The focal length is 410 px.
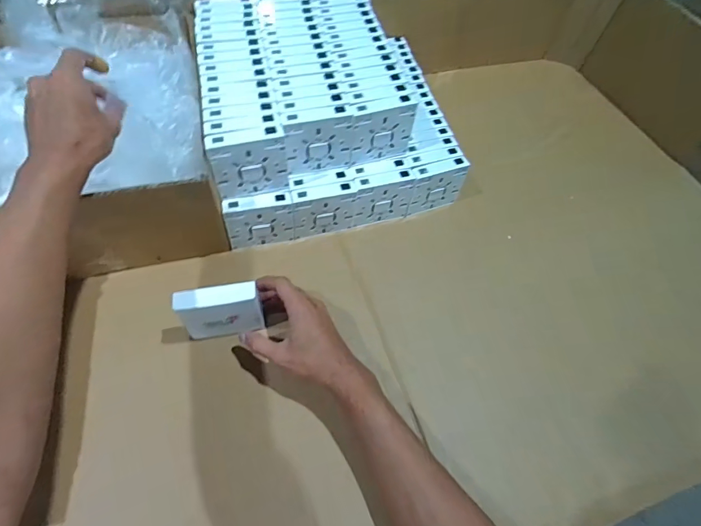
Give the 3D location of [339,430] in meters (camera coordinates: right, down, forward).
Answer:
(-0.012, 0.180, 0.450)

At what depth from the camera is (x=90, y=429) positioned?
44.2 centimetres

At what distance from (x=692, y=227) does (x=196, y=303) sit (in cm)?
86.4

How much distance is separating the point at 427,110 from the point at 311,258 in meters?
0.298

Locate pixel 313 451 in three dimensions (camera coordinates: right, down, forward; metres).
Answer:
(-0.039, 0.198, 0.442)

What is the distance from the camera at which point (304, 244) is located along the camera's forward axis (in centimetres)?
56.7

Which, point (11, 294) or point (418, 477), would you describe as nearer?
point (11, 294)

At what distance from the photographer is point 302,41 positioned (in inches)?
21.44

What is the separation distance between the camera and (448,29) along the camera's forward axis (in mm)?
762

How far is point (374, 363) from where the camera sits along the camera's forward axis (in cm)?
50.8

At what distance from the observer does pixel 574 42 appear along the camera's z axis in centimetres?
82.7

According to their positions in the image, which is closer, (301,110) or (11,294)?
(11,294)

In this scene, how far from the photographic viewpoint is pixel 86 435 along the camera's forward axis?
439 millimetres

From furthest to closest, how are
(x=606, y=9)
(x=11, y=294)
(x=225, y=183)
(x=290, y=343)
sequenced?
(x=606, y=9) → (x=225, y=183) → (x=290, y=343) → (x=11, y=294)

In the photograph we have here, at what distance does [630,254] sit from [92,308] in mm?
1116

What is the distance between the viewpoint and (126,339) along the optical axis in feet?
1.621

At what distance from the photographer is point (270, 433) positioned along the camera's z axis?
1.466ft

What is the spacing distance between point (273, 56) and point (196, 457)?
0.488 m

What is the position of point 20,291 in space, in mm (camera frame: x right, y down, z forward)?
(-217, 18, 268)

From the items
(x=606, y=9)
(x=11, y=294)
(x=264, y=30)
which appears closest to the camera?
(x=11, y=294)

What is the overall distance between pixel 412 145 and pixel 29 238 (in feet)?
1.512

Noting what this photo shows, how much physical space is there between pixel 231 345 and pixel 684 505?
1.299 m

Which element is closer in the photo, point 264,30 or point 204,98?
point 204,98
